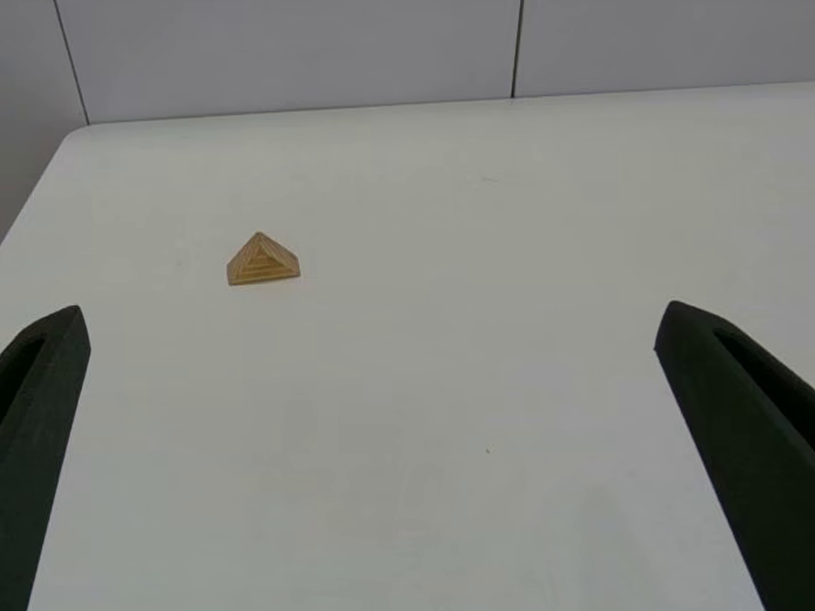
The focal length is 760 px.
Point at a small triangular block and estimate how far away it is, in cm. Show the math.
Position in the image: (262, 263)
Edge pixels: (229, 260), (291, 252)
Size in pixels = √((291 − 229)² + (260 − 252)²) = 63 px
Physical size ≈ 4.2 cm
Distance from the camera = focal length × physical size / size in pixels = 760 × 4.2 / 63 = 50.7 cm
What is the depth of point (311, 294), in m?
0.49
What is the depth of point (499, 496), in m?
0.36
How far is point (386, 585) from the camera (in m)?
0.33
